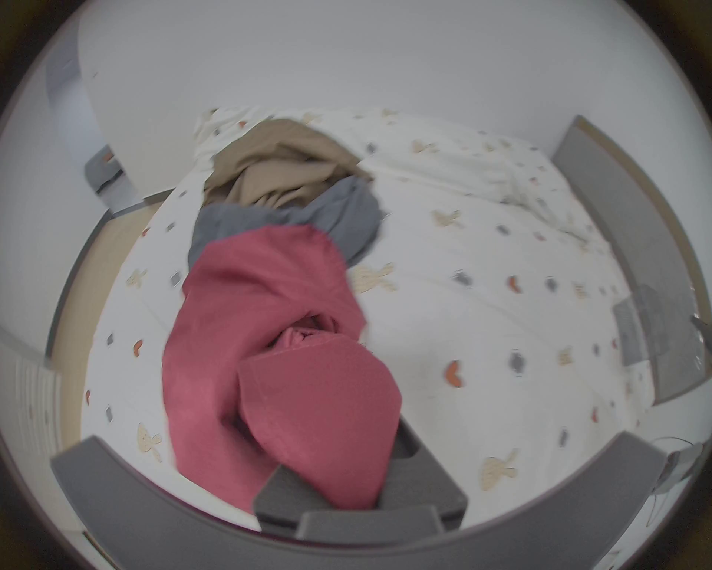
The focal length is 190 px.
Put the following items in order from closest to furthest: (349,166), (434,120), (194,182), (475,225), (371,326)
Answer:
1. (371,326)
2. (349,166)
3. (475,225)
4. (194,182)
5. (434,120)

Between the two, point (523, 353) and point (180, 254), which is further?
point (180, 254)

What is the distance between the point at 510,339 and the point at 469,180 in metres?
0.456

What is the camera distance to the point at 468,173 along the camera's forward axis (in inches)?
18.64

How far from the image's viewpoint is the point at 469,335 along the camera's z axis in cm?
29.6

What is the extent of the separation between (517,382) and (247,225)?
50.4 centimetres

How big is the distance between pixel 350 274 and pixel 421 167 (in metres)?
0.413

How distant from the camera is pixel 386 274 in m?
0.350

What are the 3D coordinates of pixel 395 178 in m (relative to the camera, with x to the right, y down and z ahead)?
(0.117, -0.310, 0.510)

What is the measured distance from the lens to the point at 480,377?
26.2cm

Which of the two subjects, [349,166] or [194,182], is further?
[194,182]

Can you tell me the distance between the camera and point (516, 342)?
28.8cm

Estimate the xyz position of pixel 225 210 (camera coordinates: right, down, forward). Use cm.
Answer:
(-20.1, -11.5, 25.1)

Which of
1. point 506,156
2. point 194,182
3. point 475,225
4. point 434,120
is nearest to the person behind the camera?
point 475,225

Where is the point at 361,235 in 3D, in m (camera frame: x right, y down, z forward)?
(0.010, -0.084, 0.321)

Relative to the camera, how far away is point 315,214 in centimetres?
27.9

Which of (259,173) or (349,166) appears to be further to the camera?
(349,166)

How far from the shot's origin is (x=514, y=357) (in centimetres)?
27.5

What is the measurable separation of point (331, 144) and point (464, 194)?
0.405 m

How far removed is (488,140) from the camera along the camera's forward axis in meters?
0.616

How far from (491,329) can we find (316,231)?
0.344 m

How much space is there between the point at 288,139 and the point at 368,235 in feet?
0.776

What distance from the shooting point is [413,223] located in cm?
41.8
